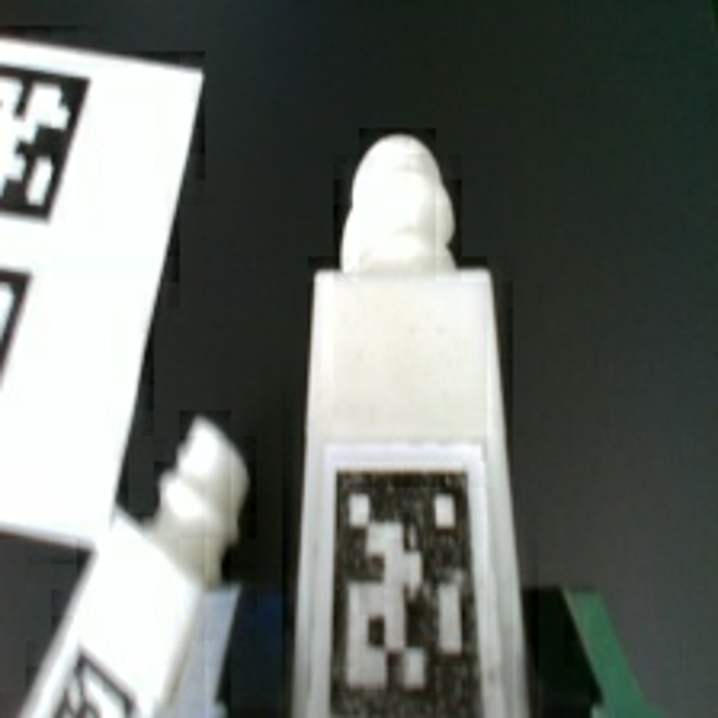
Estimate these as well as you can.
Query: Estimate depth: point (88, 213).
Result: ~21.1 centimetres.
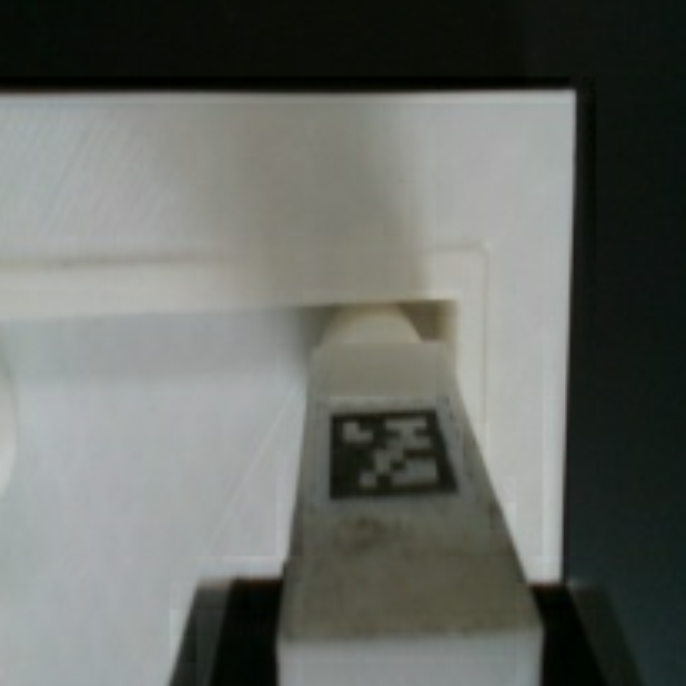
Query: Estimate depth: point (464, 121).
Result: ~11.9 centimetres.
